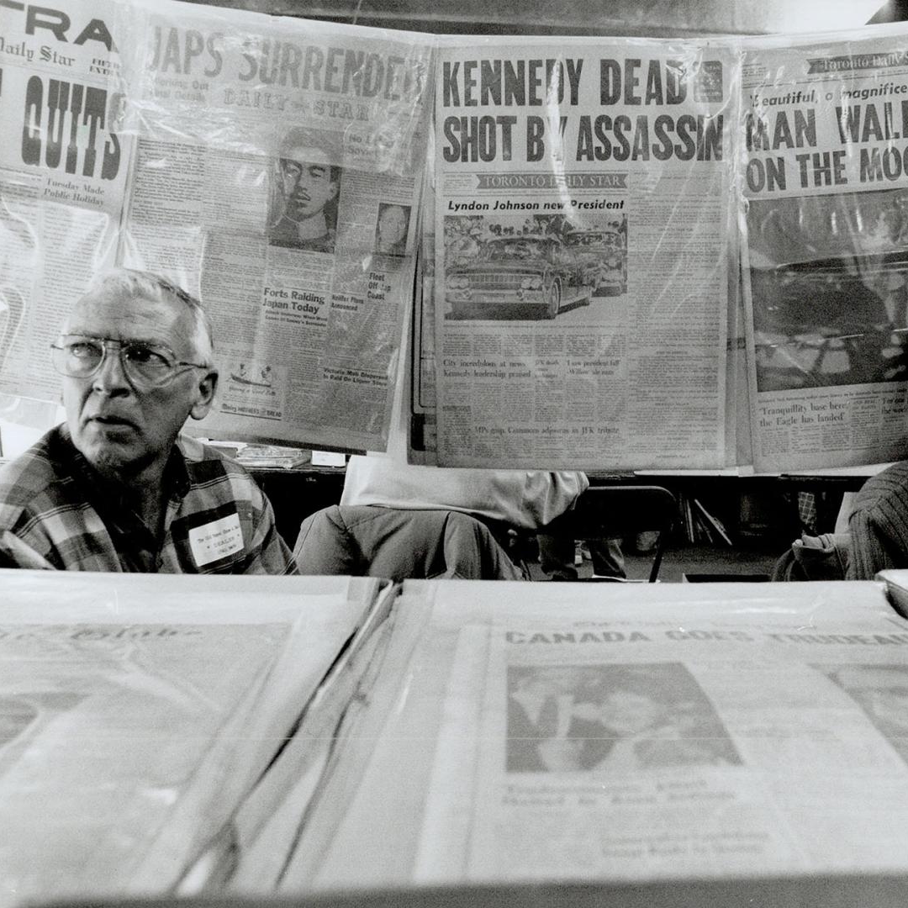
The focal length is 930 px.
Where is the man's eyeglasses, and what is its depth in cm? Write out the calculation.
Location: (129, 356)
Opposite edges: (52, 351), (208, 367)
Span in pixels = √((208 - 52)² + (367 - 351)²) = 157 px
Physical span ≈ 18.6 cm
Depth = focal length · physical span / span in pixels = 930 · 18.6 / 157 = 110.2 cm
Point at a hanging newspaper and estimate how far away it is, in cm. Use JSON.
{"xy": [872, 224], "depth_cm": 114.3}
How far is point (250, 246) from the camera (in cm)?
111.7
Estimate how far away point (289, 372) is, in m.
1.137
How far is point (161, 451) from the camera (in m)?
1.152
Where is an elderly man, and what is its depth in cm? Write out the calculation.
Location: (124, 456)
Opposite edges: (91, 569), (174, 287)
Span in pixels = √((174 - 91)² + (569 - 287)²) = 294 px
Physical span ≈ 34.7 cm
Depth = focal length · physical span / span in pixels = 930 · 34.7 / 294 = 109.8 cm
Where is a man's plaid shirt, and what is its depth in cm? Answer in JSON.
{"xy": [110, 530], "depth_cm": 105.9}
